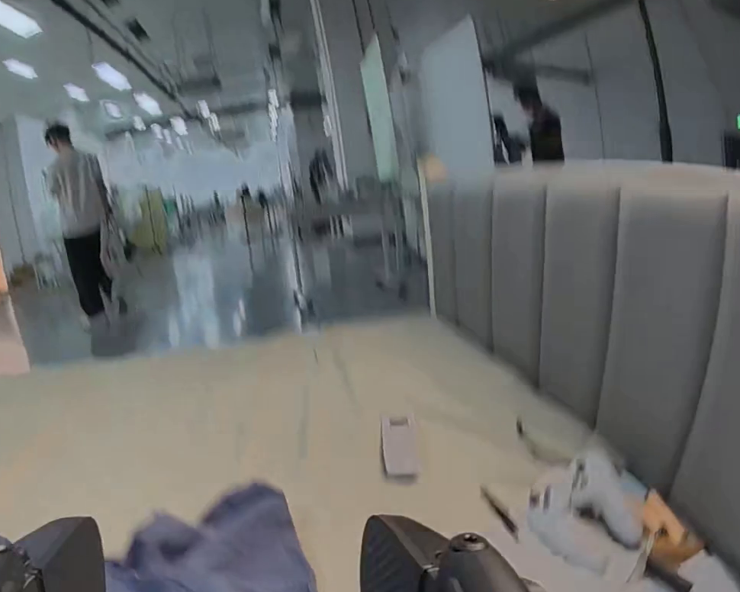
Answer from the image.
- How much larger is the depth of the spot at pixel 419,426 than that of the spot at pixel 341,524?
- 21.8 cm.
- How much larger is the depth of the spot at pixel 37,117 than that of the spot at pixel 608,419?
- 422.0 cm.
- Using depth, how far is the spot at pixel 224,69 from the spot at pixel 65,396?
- 611.6 cm.
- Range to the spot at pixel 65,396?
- 82.1 cm.
